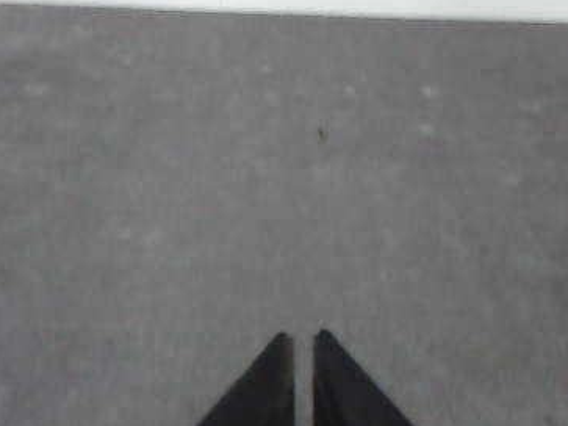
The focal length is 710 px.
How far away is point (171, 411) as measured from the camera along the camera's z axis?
0.282 metres

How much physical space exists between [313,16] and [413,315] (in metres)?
0.458

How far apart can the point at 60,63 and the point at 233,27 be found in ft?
0.571

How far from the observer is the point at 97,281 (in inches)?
13.65

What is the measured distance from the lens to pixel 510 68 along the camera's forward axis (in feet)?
2.012

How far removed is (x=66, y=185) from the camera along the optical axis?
42.1 centimetres

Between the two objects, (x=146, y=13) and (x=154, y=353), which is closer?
(x=154, y=353)

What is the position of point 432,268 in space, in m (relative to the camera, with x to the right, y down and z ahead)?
(0.076, 0.029, 0.364)

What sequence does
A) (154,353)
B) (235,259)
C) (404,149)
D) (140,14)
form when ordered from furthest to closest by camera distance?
(140,14) > (404,149) > (235,259) > (154,353)

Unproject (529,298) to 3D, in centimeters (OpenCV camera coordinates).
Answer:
(12.0, 4.2, 34.6)

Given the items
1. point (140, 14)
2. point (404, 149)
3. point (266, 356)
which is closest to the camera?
point (266, 356)

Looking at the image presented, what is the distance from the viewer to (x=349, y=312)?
333mm

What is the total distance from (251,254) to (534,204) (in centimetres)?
17.7

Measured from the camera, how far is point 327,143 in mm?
479

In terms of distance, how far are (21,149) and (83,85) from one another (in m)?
0.109

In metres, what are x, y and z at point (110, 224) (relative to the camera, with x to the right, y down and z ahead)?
(-0.094, 0.006, 0.387)

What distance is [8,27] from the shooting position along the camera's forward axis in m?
0.650

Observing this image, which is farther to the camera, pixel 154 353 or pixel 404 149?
pixel 404 149

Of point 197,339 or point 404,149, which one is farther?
point 404,149

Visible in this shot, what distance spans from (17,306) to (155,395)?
8.7 cm

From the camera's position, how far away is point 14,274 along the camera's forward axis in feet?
1.146

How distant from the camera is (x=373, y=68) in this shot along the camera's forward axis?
60.0cm

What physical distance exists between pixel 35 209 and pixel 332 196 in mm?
168
